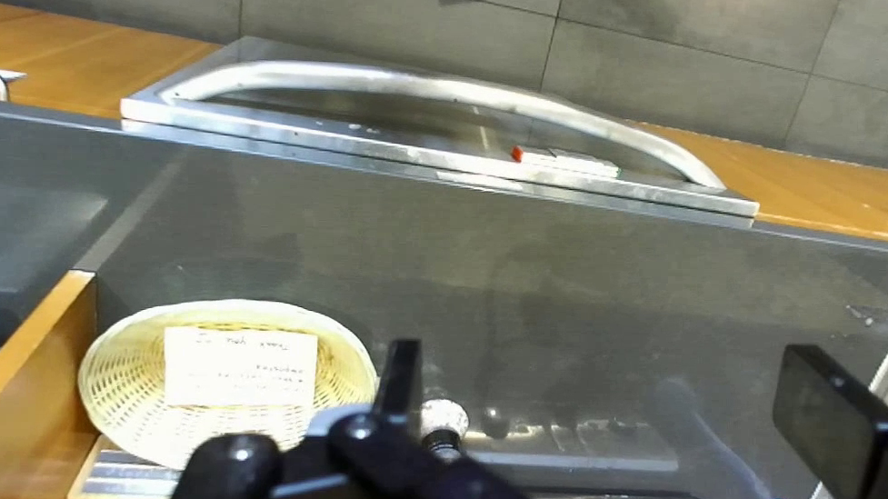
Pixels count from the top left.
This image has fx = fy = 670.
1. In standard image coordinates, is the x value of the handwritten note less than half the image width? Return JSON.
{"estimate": "yes"}
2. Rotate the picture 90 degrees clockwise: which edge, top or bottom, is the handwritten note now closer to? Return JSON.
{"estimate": "top"}
